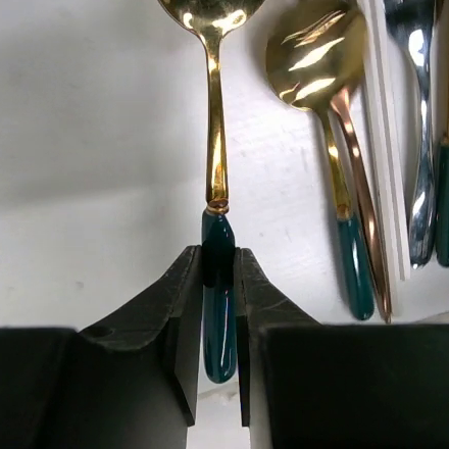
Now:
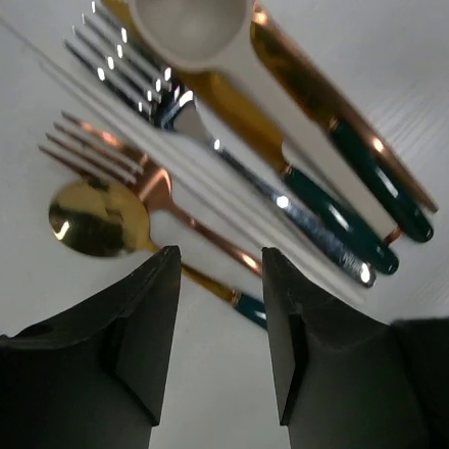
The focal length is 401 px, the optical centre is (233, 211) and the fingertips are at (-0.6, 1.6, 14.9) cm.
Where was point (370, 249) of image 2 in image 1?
out of view
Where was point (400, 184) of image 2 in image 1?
out of view
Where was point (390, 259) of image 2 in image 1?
out of view
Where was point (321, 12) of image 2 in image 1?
out of view
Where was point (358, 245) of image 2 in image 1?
[442, 231]
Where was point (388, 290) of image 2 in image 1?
[427, 276]
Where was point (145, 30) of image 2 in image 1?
out of view
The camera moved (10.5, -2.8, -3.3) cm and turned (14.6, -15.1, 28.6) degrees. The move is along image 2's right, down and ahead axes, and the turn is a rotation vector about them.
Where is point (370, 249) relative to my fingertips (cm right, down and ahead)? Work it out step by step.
Match in image 1: out of view, so can't triangulate
Estimated depth ≈ 21.2 cm
Right of the camera = (x - centre x) · depth / focal length = (370 - 233) · 21.2 / 401 = 7.2 cm
Down from the camera = (y - centre y) · depth / focal length = (249 - 211) · 21.2 / 401 = 2.0 cm
From the fingertips = (right, down, depth) - fingertips = (7.2, 2.0, 21.2) - (-0.6, 1.6, 14.9) = (7.8, 0.4, 6.3) cm
Would closing now pinch that exact spot? no
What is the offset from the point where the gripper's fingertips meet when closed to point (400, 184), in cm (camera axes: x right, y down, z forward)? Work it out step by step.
Match in image 1: out of view, so can't triangulate
Estimated depth ≈ 20.8 cm
Right of the camera = (x - centre x) · depth / focal length = (400 - 233) · 20.8 / 401 = 8.7 cm
Down from the camera = (y - centre y) · depth / focal length = (184 - 211) · 20.8 / 401 = -1.4 cm
From the fingertips = (right, down, depth) - fingertips = (8.7, -1.4, 20.8) - (-0.6, 1.6, 14.9) = (9.3, -3.0, 5.9) cm
Would closing now pinch that exact spot? no
